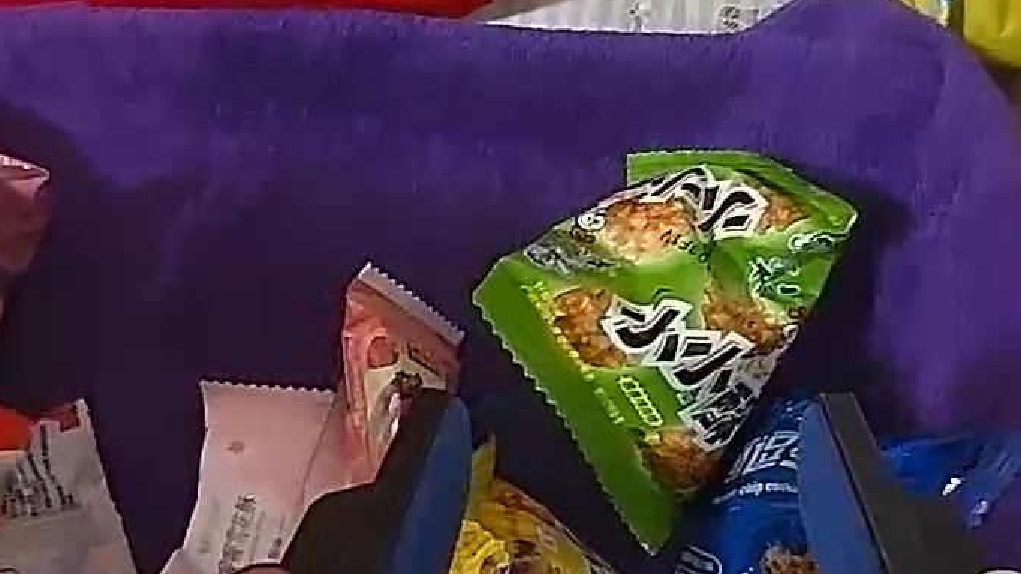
In a y-up frame laid over the photo, is the y component of the offset vector from the green snack pack located at (x=653, y=315) toward the blue snack pack located at (x=744, y=538) positive or negative?
Answer: Negative.
Sweeping sideways from the photo's centre, which direction gets you to the edge without ever passing the blue snack pack located at (x=744, y=538), right or left?
Answer: Left.
Sorting the blue snack pack located at (x=744, y=538) and the green snack pack located at (x=653, y=315) by pixel row counted from the top, smallest first, which ends up first in the list: the blue snack pack located at (x=744, y=538) or the green snack pack located at (x=653, y=315)?
Answer: The green snack pack.
